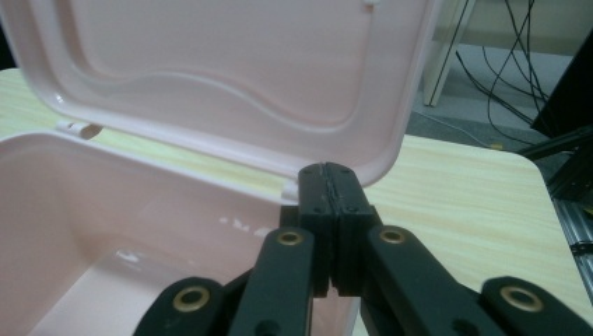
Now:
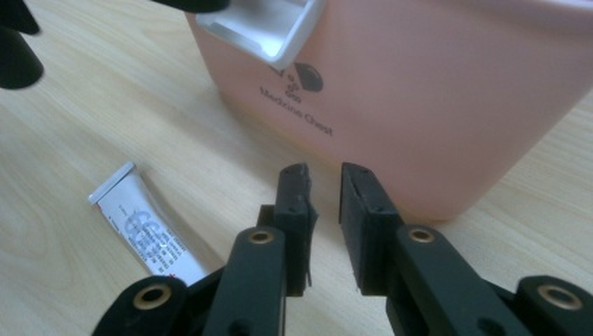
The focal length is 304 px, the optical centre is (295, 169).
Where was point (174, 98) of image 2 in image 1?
out of view
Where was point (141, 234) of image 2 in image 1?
out of view
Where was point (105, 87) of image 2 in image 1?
out of view
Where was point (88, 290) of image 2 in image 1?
out of view
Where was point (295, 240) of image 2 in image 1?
on the gripper
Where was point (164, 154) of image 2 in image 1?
out of view
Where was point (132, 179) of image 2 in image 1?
out of view
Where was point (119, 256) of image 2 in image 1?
out of view
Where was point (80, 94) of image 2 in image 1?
out of view
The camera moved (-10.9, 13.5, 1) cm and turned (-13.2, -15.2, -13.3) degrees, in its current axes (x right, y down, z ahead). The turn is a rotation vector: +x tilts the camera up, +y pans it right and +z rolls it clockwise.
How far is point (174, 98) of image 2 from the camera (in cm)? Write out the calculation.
Match in image 1: out of view, so can't triangulate
Depth by eye ≈ 24.5 cm
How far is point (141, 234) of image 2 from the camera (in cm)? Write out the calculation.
Match in image 1: out of view, so can't triangulate
Depth by eye ≈ 16.4 cm
